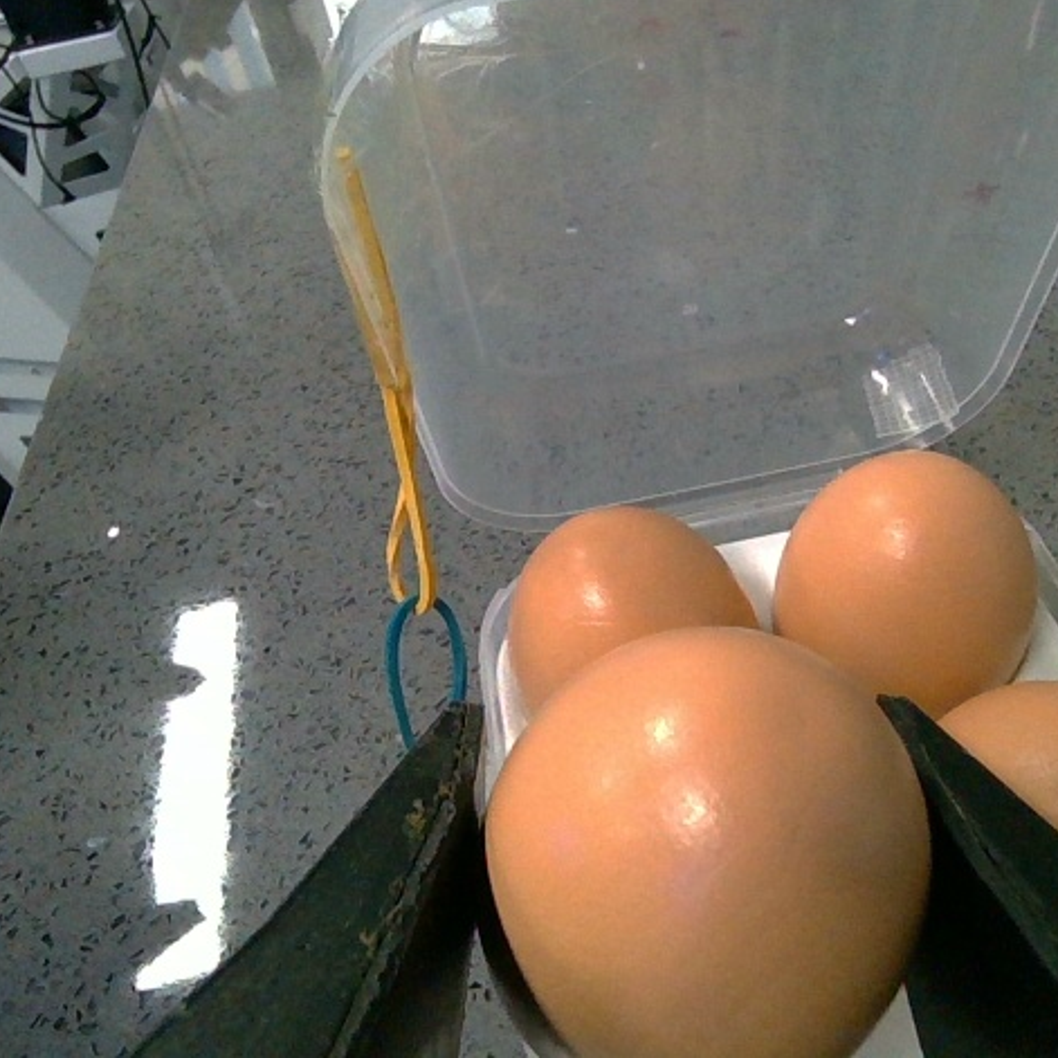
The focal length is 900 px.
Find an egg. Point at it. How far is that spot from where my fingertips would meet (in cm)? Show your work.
Where the fingertips would meet: pixel (656, 731), depth ≈ 10.0 cm
Egg: pixel (706, 823), depth ≈ 7.0 cm
Forward = object depth - fingertip depth = 7.0 - 10.0 = -3.0 cm
Right of the fingertips ≈ 0.2 cm
Down from the fingertips ≈ 0.0 cm
Distance = √(forward² + right² + down²) = √((-3.0)² + 0.2² + 0.0²) = 3.0 cm
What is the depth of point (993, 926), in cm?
6.9
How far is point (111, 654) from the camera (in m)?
0.220
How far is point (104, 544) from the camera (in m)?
0.248
